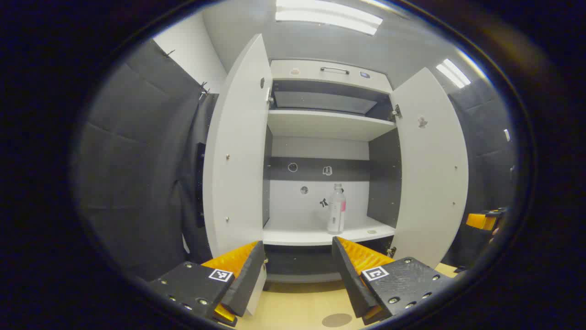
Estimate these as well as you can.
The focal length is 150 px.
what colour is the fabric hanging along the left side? the fabric on the left is black.
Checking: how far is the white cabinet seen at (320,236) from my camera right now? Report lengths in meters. 0.450 meters
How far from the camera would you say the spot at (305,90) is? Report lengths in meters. 0.533 meters
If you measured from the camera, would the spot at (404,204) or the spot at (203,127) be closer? the spot at (404,204)
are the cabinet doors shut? no, both cabinet doors are wide open.
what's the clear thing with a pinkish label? a bottle
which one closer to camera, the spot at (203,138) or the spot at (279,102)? the spot at (279,102)
